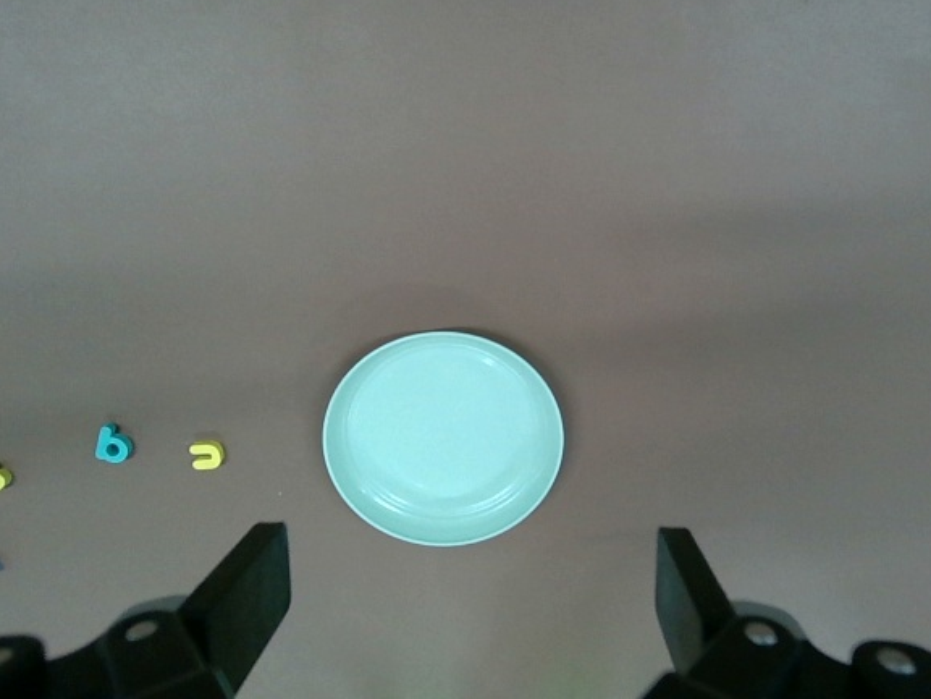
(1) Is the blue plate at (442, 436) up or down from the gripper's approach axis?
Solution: Move down.
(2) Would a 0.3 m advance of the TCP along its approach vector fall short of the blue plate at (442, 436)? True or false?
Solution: true
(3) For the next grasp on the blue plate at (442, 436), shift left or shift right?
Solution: I'd say left.
